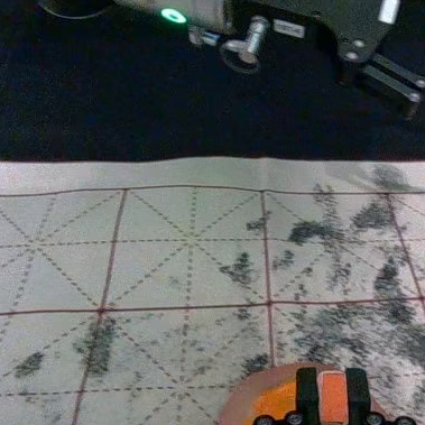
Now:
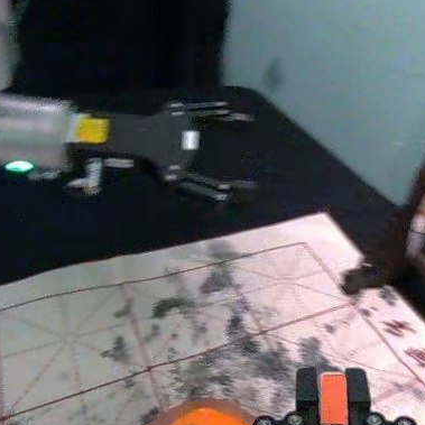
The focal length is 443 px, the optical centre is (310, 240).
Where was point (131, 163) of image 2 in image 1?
[303, 32]
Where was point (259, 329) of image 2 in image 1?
[418, 292]
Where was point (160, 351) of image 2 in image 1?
[288, 285]
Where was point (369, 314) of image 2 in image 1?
out of view
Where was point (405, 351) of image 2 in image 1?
out of view
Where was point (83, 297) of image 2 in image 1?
[218, 196]
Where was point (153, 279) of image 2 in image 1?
[299, 194]
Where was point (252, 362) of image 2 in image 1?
[399, 335]
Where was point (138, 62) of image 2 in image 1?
out of view
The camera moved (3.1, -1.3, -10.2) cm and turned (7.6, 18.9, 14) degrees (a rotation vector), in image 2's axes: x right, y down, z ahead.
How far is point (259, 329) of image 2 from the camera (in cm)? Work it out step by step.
Match in image 1: (418, 292)
Lens distortion: small
With the camera's turn undone = (418, 292) rotated by (-7.6, -18.9, -14) degrees = (288, 340)
Disparity in x = 288 − 259 = 29 px
Pixels from centre = 288 − 310 = -22 px
Depth = (focal length × move right − pixels from centre × move ahead) / disparity = (443 × 3.1 − (-22) × (-10.2)) / 29 = (1373.3 − 224.4) / 29 = 1148.9 / 29 = 39.6 cm
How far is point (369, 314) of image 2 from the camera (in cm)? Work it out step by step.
Match in image 1: out of view, so can't triangulate
Estimated depth ≈ 42.7 cm
